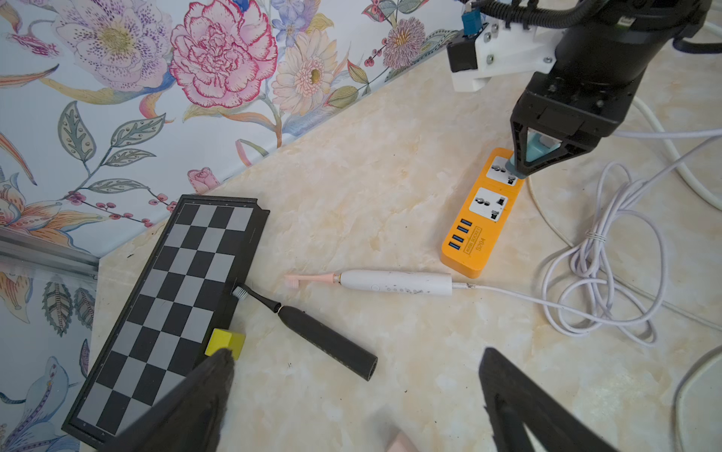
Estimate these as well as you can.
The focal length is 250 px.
distance the chessboard at (164, 304) and the black toothbrush at (324, 340)
[cm] A rough figure will do.
=> 24
Please, the length of the orange power strip in cm? A rough figure will do.
=> 13
Which is nearest the camera out of the white electric toothbrush at (394, 283) and the chessboard?
=> white electric toothbrush
